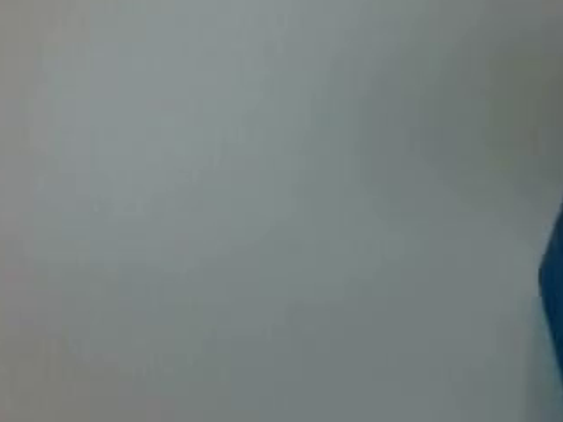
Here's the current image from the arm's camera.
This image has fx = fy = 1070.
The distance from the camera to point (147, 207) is 0.193 m.
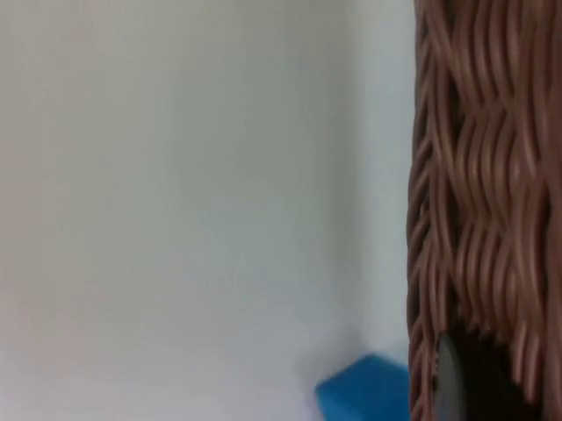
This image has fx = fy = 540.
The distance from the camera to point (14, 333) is 0.250 m.
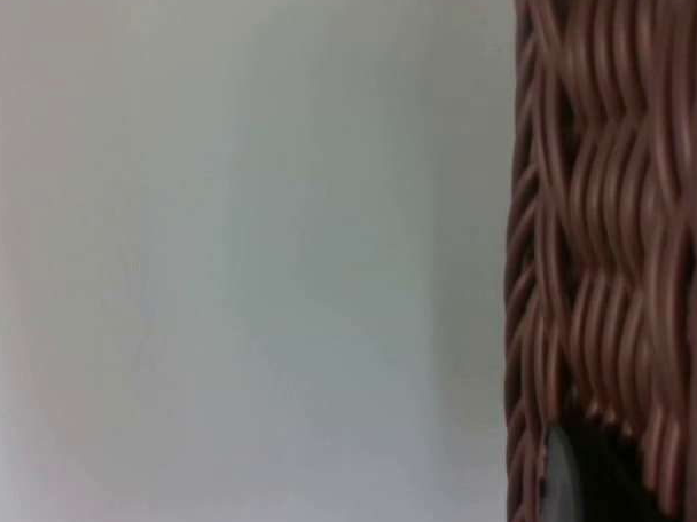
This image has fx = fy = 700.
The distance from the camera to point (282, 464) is 0.291 m.
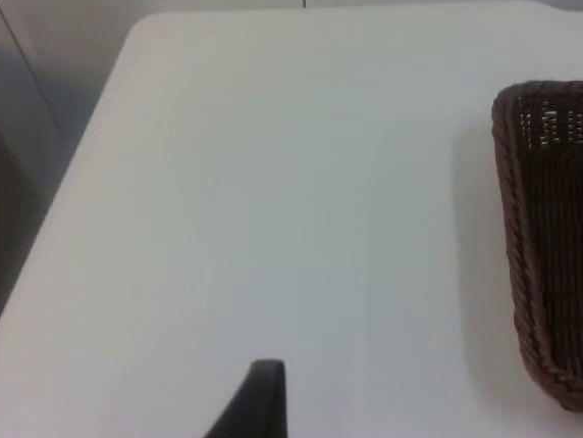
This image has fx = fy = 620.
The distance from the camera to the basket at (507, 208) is 0.455 m.
